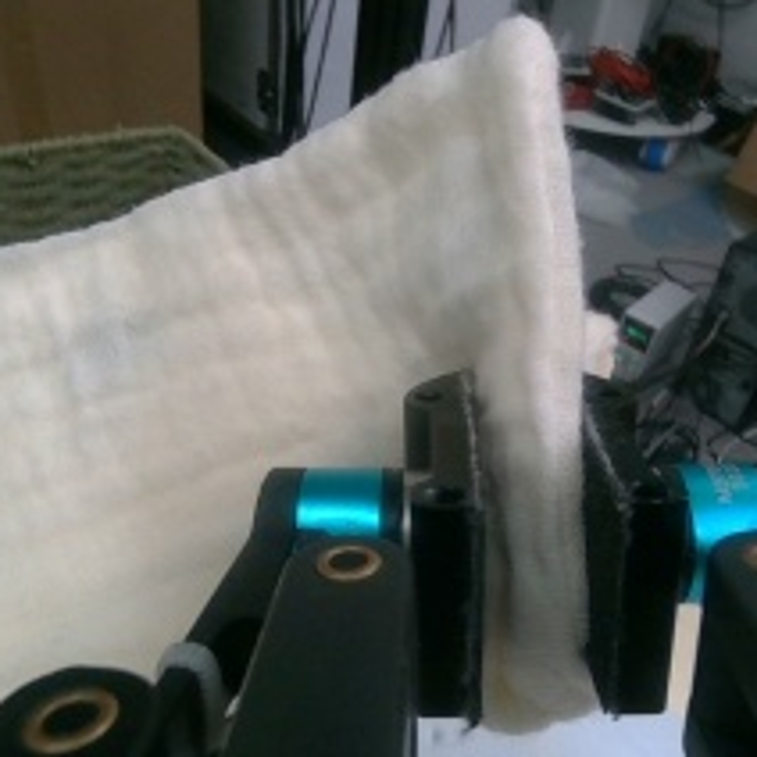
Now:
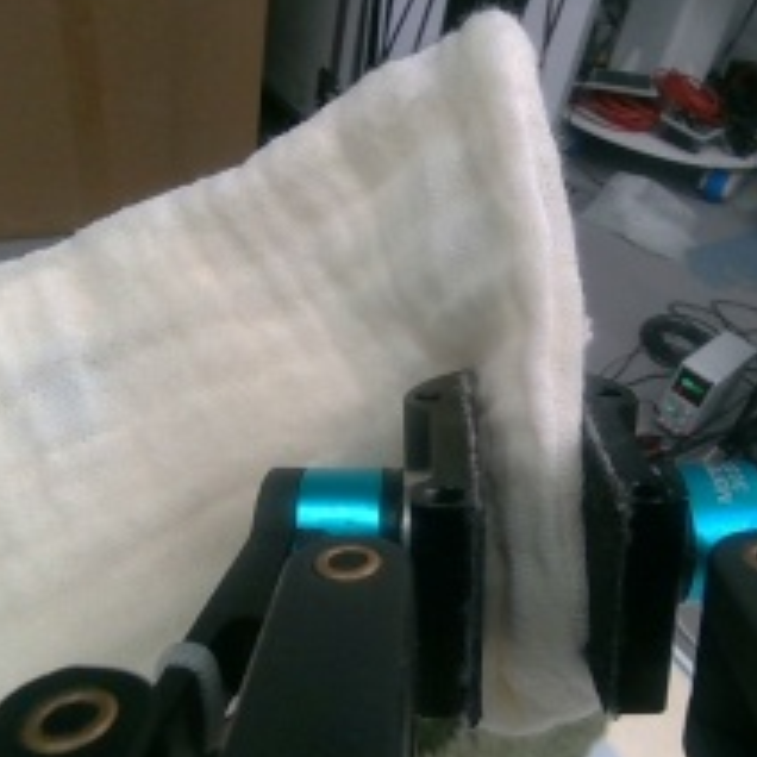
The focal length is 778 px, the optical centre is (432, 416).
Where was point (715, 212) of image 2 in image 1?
[657, 179]
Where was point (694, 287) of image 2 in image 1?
[639, 249]
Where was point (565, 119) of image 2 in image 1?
hidden
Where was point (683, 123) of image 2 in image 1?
[617, 96]
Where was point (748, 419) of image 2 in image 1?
[690, 359]
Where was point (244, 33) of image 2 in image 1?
[179, 39]
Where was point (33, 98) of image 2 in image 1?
out of view
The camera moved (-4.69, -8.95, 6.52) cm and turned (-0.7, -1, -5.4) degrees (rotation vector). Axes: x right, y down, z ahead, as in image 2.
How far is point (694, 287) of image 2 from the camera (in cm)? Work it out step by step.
Match in image 1: (639, 249)
Lens distortion: small
Without the rotation = (639, 249) rotated by (0.7, 1, 5.4) degrees = (670, 259)
Shift in y = 259 - 287 = -28 px
Pixels from centre = 259 - 416 = -157 px
Depth = (focal length × move down - pixels from centre × move ahead) / shift = (778 × (-8.95) - (-157) × 6.52) / (-28) = (-6963.1 - (-1023.64)) / (-28) = -5939.46 / (-28) = 212.1 cm
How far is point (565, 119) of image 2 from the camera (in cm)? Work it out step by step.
Match in image 1: hidden, so can't triangulate
Depth ≈ 257.4 cm
